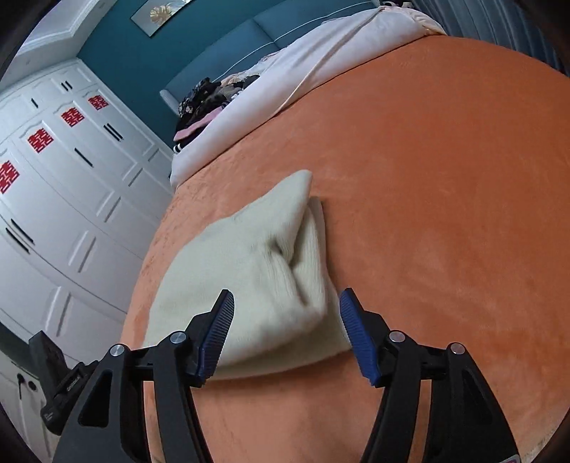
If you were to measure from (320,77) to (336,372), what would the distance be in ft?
3.171

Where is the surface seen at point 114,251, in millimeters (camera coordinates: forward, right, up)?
(1083, -1090, -68)

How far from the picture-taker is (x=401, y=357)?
6.2cm

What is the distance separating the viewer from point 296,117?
0.626m

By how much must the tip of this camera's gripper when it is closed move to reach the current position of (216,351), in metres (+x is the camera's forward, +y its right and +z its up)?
(-0.046, -0.031, -0.011)

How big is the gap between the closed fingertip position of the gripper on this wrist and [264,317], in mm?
54

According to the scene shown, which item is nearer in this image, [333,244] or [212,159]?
[333,244]

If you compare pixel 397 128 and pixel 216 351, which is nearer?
pixel 216 351

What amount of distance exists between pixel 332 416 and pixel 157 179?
2012mm

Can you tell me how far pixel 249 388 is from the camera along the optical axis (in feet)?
0.681

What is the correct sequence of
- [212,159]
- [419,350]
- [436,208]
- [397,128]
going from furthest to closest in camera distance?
[212,159] > [397,128] > [436,208] > [419,350]

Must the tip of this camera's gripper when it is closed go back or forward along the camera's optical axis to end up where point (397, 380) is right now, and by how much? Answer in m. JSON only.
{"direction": "back", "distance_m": 0.076}

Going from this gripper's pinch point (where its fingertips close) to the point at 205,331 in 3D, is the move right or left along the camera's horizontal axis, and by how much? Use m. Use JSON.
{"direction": "left", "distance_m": 0.034}

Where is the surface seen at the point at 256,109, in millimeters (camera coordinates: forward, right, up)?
(775, -123, 527)

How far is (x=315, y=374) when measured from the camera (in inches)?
7.21

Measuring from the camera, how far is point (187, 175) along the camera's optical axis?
946 mm

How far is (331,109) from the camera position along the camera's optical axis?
52.1cm

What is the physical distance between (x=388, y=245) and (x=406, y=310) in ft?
0.244

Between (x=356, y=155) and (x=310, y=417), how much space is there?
0.373 m

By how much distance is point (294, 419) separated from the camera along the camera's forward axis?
16.3 cm

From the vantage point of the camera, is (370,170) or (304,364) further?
(370,170)

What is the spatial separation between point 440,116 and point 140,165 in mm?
1988

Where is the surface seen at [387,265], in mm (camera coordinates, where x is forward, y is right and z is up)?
(208, 103, -25)

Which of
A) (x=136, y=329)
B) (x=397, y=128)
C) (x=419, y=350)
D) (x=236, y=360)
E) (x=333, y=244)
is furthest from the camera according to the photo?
(x=136, y=329)

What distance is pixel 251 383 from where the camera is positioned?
0.211 metres

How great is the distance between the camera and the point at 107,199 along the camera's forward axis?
3.711 feet

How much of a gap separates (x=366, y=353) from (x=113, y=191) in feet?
5.697
